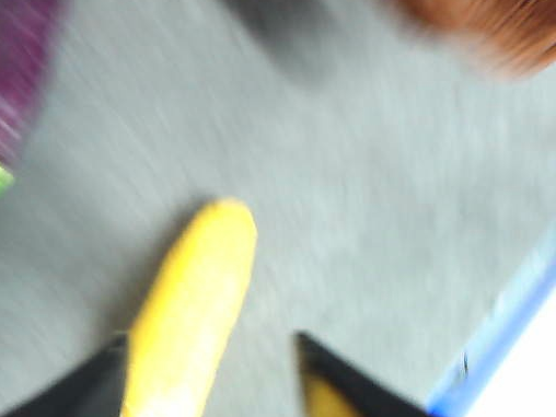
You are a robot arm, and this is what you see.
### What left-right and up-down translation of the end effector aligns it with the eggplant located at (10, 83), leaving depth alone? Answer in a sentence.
The offset is 0.091 m left and 0.062 m up.

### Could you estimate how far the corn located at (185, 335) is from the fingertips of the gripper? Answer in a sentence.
The gap is 0.082 m.

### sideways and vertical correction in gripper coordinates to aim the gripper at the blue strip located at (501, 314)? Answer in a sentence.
To line the gripper up with the blue strip located at (501, 314) in its own frame, it should move 0.190 m right and 0.085 m down.

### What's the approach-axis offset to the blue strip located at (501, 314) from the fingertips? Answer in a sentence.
The blue strip located at (501, 314) is 0.178 m ahead.

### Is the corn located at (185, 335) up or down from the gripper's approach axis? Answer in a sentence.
In the end effector's frame, the vertical direction toward the corn located at (185, 335) is down.

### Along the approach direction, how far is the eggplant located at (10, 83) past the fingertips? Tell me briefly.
About 0.121 m, forward only.

